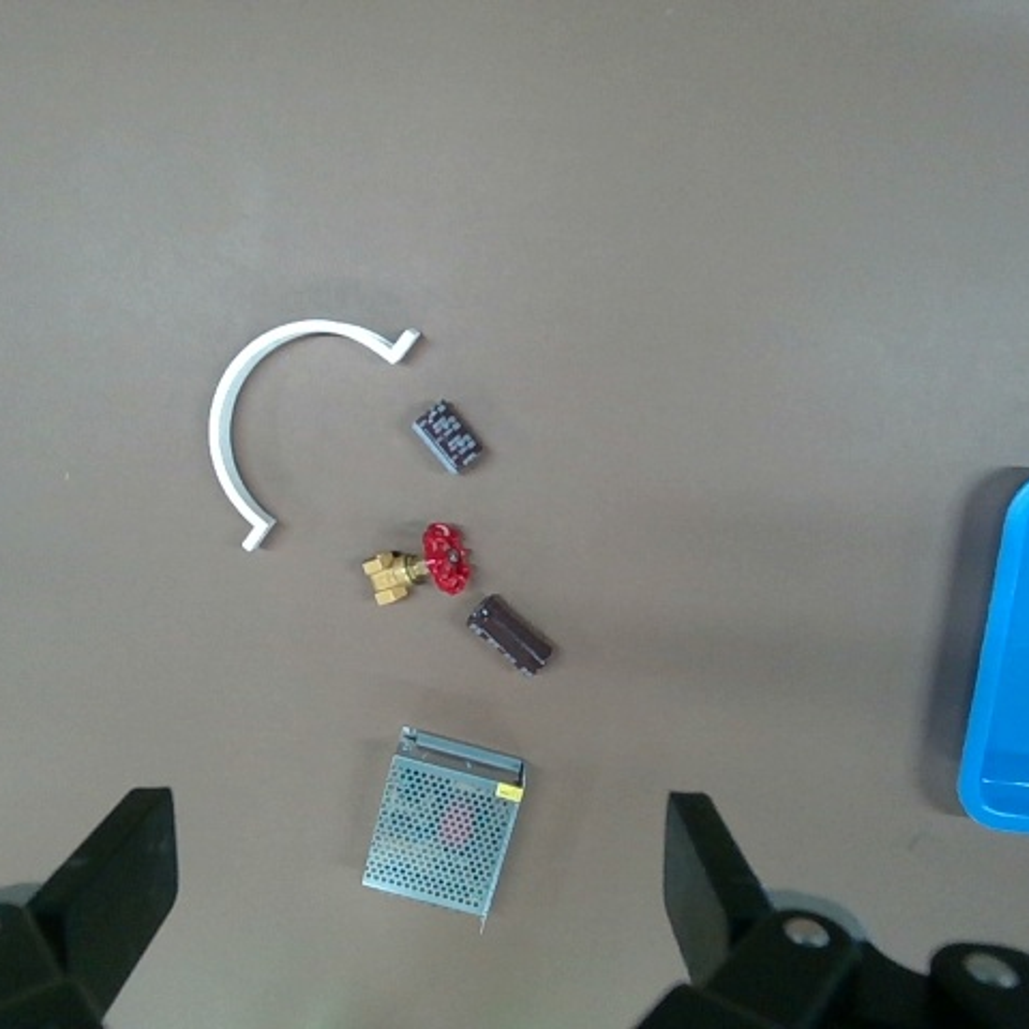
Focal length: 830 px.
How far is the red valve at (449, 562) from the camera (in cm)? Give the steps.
Real size ≈ 5.1 cm
Opposite edges: (432, 523), (461, 590)
Size in the image = sqrt((461 - 432)^2 + (590 - 523)^2) = 73 px
Distance = focal length * real size / size in the image = 830 * 5.1 / 73 = 58.0 cm
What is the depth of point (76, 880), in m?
0.12
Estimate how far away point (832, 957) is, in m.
0.10
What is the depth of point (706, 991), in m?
0.09
